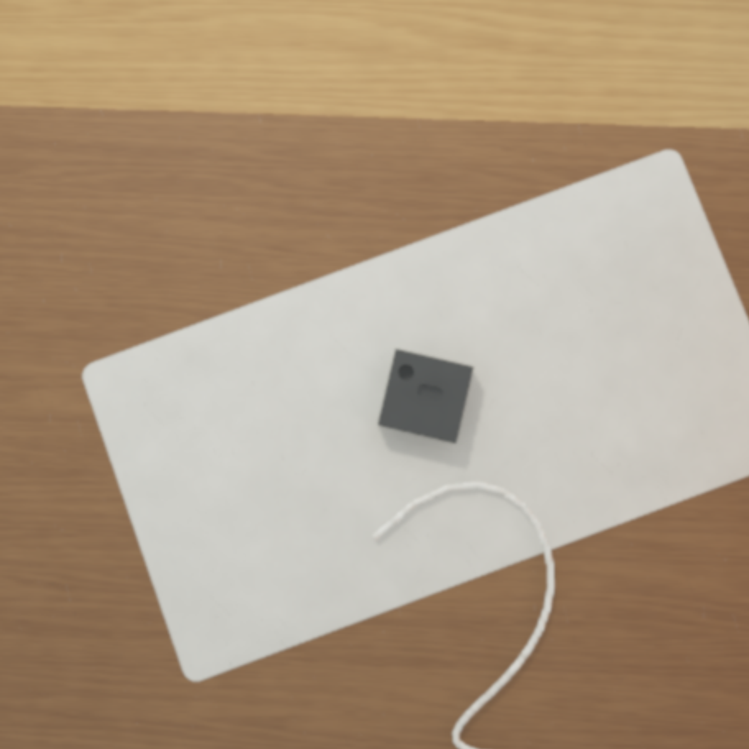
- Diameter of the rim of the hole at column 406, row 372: 1.5 cm
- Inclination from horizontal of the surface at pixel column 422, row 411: 0°
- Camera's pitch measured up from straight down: 6°
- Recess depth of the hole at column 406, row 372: 0.9 cm
